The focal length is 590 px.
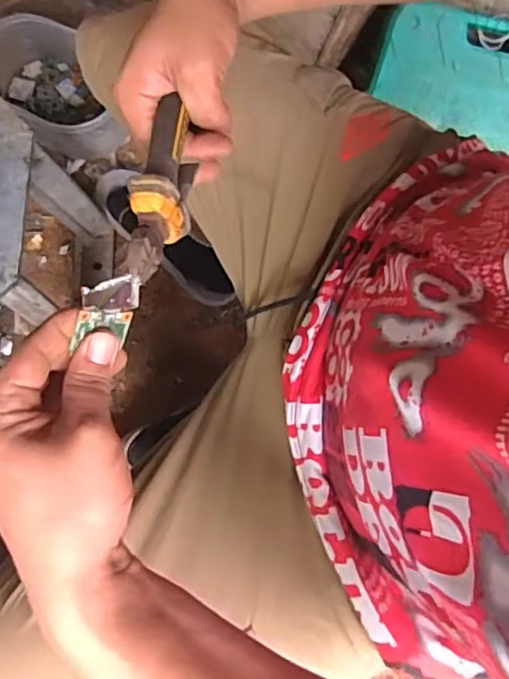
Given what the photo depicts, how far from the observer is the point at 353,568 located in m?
0.42

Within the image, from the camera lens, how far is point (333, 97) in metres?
0.47

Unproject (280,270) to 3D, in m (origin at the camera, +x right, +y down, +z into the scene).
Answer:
(0.015, -0.059, 0.461)

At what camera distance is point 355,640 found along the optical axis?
0.45 meters

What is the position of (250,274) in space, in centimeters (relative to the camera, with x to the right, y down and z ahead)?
(-0.8, -5.7, 46.6)

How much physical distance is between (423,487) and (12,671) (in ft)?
1.02

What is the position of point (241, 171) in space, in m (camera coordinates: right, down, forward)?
(-0.014, -0.141, 0.464)

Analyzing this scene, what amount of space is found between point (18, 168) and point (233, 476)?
37.0cm

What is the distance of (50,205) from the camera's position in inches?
28.24

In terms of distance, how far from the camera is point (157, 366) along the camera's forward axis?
902 millimetres

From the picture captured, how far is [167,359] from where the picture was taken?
0.91 metres

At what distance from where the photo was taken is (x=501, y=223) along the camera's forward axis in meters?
0.31

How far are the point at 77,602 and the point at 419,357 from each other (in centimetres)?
19.2

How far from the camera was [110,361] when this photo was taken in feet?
0.95

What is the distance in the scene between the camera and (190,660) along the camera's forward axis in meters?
0.28

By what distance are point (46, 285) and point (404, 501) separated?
72.2cm
